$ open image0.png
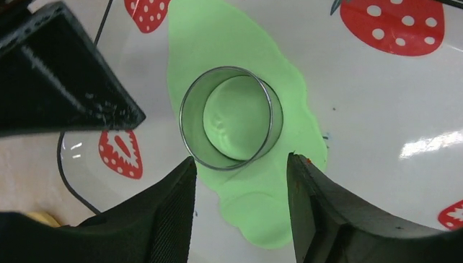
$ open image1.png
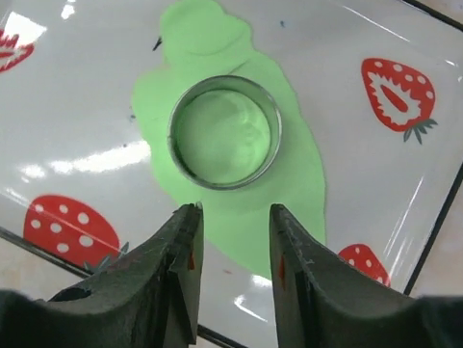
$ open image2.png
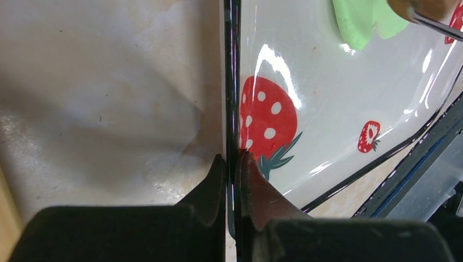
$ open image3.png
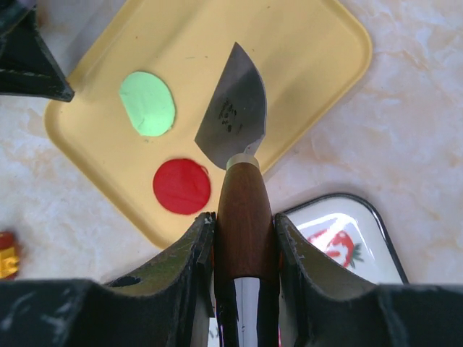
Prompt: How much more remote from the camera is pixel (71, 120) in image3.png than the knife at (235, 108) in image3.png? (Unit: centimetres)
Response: 14.3 centimetres

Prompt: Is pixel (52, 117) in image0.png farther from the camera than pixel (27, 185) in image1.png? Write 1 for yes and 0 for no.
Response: 0

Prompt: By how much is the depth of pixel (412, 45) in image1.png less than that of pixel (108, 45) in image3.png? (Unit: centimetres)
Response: 5.0 centimetres

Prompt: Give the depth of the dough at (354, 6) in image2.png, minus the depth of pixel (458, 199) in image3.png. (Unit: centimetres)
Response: -14.7 centimetres

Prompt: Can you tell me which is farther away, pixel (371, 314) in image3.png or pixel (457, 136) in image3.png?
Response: pixel (457, 136) in image3.png

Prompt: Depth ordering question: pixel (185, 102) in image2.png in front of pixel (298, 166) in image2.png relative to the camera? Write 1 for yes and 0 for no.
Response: 1

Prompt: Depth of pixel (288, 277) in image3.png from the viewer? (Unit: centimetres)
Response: 7.5 centimetres

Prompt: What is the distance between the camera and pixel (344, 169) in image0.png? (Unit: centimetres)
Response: 21.3 centimetres

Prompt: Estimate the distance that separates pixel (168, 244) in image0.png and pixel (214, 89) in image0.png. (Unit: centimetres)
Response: 17.8 centimetres

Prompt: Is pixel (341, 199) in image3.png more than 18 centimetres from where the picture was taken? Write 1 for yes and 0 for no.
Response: 1

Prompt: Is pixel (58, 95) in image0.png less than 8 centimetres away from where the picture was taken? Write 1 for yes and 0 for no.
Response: 0

